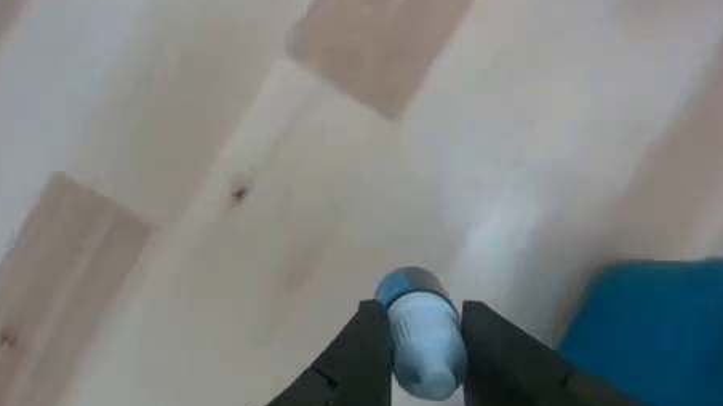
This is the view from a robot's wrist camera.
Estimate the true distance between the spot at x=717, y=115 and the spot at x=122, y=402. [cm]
Just about 24.7 centimeters.

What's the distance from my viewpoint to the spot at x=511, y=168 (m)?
0.191 meters.

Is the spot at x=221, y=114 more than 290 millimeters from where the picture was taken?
no

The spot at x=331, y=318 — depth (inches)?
Around 7.4 inches.

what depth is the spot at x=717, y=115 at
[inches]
It's 7.8 inches away.

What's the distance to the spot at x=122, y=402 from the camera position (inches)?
Approximately 7.1 inches.

